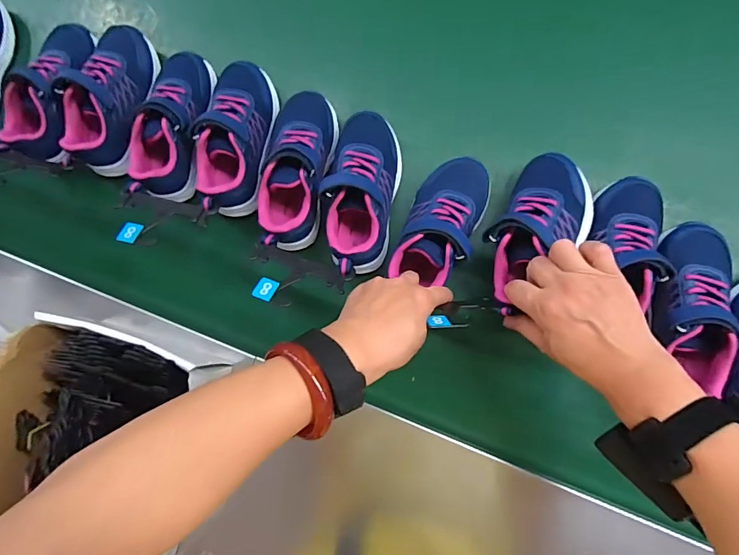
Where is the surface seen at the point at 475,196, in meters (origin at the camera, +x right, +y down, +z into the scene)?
(0.106, -0.081, 0.438)

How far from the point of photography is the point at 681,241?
0.415 m

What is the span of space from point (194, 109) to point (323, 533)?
1.784 feet

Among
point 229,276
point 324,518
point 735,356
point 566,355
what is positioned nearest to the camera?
point 566,355

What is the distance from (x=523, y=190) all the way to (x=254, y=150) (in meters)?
0.285

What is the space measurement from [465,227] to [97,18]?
0.529 metres

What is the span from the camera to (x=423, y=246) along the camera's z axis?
0.420 m

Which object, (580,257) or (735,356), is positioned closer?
(580,257)

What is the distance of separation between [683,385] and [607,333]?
0.177ft

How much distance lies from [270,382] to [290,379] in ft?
0.042

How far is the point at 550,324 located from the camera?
341mm

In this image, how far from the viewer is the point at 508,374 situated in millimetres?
465

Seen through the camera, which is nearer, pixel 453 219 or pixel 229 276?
pixel 453 219

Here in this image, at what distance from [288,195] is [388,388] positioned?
0.238m

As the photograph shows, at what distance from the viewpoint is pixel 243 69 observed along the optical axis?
0.486m

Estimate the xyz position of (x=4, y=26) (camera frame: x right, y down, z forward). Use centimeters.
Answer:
(-46.3, -31.9, 55.7)

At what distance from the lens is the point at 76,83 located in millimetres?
479

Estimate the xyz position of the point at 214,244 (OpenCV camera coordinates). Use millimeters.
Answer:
(-179, -38, 508)

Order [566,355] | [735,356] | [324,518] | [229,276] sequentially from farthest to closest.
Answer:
[324,518] → [229,276] → [735,356] → [566,355]

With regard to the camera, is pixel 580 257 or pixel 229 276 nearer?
pixel 580 257

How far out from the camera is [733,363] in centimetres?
39.1

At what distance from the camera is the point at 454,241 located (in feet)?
1.339

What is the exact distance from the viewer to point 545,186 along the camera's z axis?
424 mm
